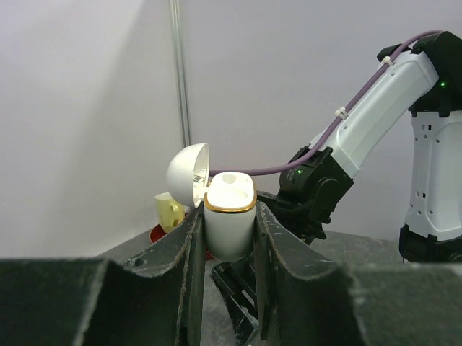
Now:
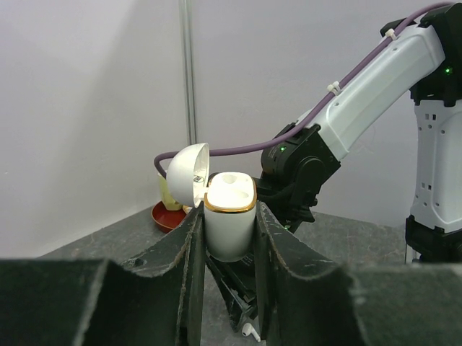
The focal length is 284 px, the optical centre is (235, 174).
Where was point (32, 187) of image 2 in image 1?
[30, 215]
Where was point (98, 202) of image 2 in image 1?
[96, 227]
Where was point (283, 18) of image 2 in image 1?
[270, 44]
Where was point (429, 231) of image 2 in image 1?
[423, 240]
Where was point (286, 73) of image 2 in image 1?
[276, 94]
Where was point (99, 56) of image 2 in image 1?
[95, 86]
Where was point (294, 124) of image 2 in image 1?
moved
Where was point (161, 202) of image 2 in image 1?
[159, 226]
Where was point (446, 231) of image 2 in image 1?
[439, 239]
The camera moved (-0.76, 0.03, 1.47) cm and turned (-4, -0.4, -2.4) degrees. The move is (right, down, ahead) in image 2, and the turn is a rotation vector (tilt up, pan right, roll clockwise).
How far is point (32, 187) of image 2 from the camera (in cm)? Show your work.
Same point in image 1: (30, 215)
Lens distortion: small
Corrected for the turn = (30, 215) rotated by (4, 0.4, 2.4) degrees = (33, 186)
Disparity in x = 33 - 32 = 1 px, too small to triangulate
Estimated depth ≈ 63.6 cm
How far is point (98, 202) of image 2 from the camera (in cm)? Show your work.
Same point in image 1: (96, 227)
Lens distortion: small
Corrected for the turn = (96, 227) rotated by (4, 0.4, 2.4) degrees = (98, 201)
Disparity in y = 201 - 202 = -1 px, too small to triangulate
Estimated depth ≈ 78.3 cm
